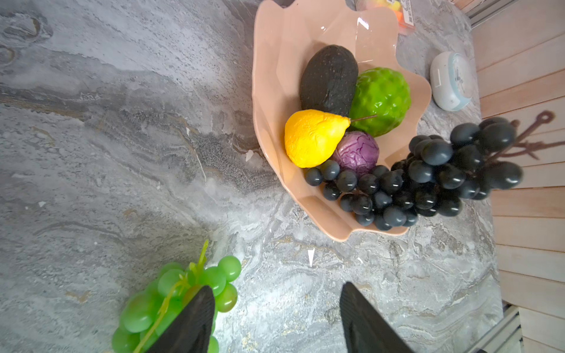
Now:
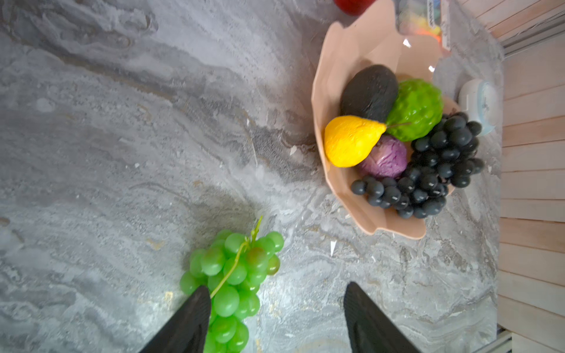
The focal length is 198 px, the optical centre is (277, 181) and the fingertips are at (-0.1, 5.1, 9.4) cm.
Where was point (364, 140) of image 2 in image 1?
[326, 138]
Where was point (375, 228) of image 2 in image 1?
[349, 231]
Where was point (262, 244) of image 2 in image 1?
[209, 277]
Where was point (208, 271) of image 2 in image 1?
[133, 328]
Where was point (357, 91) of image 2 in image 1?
[312, 79]
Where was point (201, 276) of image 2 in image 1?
[131, 333]
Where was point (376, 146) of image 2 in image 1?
[342, 141]
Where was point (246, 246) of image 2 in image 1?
[182, 286]
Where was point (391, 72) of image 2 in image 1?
[345, 52]
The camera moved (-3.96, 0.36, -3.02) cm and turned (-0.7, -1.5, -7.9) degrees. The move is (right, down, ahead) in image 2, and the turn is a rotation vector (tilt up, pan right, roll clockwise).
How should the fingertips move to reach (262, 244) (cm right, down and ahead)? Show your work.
In image 1: (209, 277)
Lens distortion: small
Without the rotation = (209, 277) rotated by (0.7, 1.5, 7.9) degrees = (203, 263)
Disparity in x = 203 − 262 = -59 px
Pixels from centre = 203 − 277 = -74 px
Depth = (focal length × move right − pixels from centre × move ahead) ÷ disparity = (198 × (-3.96) − (-74) × (-3.02)) ÷ (-59) = (-784.08 − 223.48) ÷ (-59) = -1007.56 ÷ (-59) = 17.1 cm
Right of the camera ≈ -1.3 cm
Down from the camera ≈ 5.1 cm
Offset = (right, down, depth) − fingertips = (-1.3, 5.1, 17.1) − (-0.1, 5.1, 9.4) = (-1.2, 0.0, 7.7) cm
Between the fingers? no
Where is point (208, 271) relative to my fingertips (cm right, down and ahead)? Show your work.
In image 1: (133, 328)
Lens distortion: small
Without the rotation = (133, 328) rotated by (0.7, 1.5, 7.9) degrees = (124, 301)
Disparity in x = 124 − 208 = -84 px
Pixels from centre = 124 − 277 = -153 px
Depth = (focal length × move right − pixels from centre × move ahead) ÷ disparity = (198 × (-3.96) − (-153) × (-3.02)) ÷ (-84) = (-784.08 − 462.06) ÷ (-84) = -1246.14 ÷ (-84) = 14.8 cm
Right of the camera ≈ -5.2 cm
Down from the camera ≈ 6.3 cm
Offset = (right, down, depth) − fingertips = (-5.2, 6.3, 14.8) − (-0.1, 5.1, 9.4) = (-5.1, 1.2, 5.4) cm
Between the fingers? no
